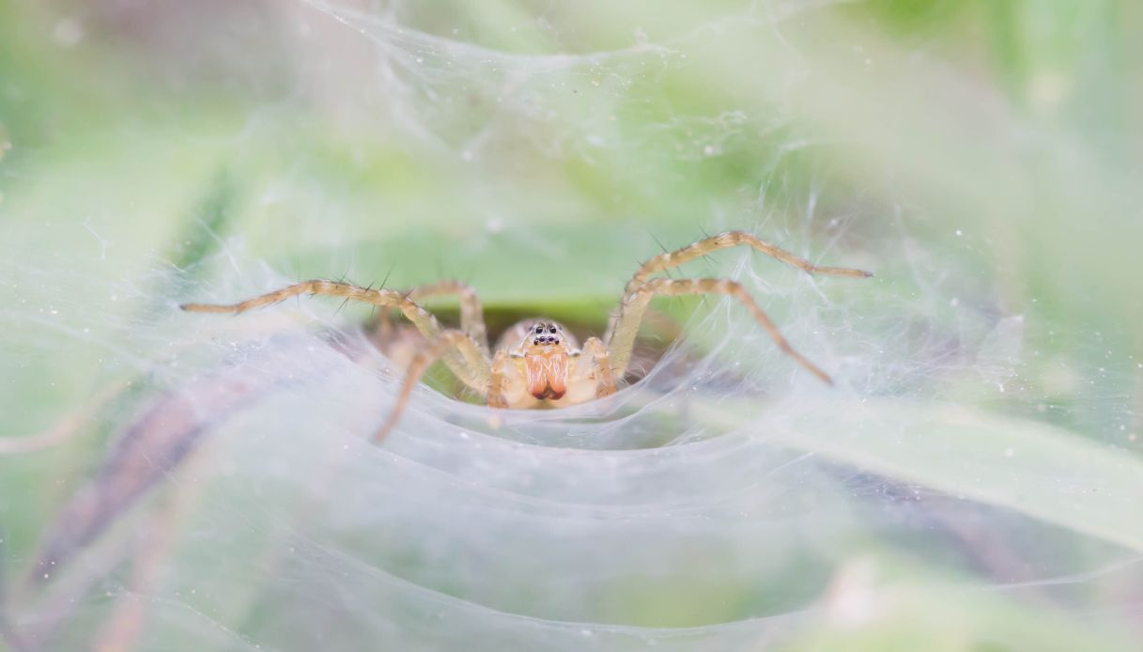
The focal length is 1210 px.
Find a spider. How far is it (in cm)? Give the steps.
Position in the image: (540, 346)
Edges: (179, 305), (865, 271)
Size in the image = sqrt((865 - 179)^2 + (305 - 271)^2) = 687 px
Actual size: about 2.8 cm
Depth = focal length * actual size / size in the image = 1210 * 2.8 / 687 = 4.9 cm
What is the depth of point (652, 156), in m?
0.048
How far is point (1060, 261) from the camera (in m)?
0.042
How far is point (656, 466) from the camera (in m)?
0.041
